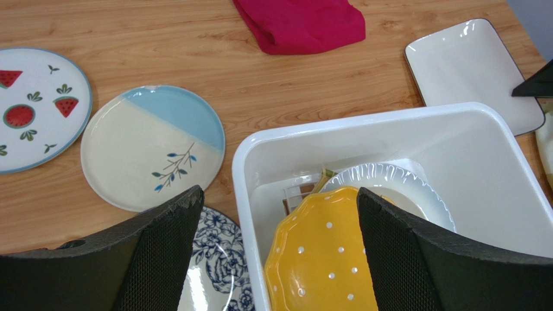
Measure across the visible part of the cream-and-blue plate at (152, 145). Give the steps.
Actual span: about 20.9 cm
Edge pixels: (83, 169), (220, 120)
Apparent span = sqrt((220 - 83)^2 + (169 - 120)^2) = 145 px
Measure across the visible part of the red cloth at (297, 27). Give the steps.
Actual span: about 22.8 cm
Edge pixels: (249, 27), (364, 27)
Apparent span = 364 - 249 = 115 px
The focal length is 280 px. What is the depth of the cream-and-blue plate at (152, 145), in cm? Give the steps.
Depth = focal length * actual span / apparent span = 280 * 20.9 / 145 = 40.4 cm
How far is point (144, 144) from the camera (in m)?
0.430
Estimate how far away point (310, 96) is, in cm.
51.6
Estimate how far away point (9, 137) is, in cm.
40.2
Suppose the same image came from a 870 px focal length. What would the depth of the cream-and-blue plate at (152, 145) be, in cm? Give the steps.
Depth = focal length * actual span / apparent span = 870 * 20.9 / 145 = 125.4 cm
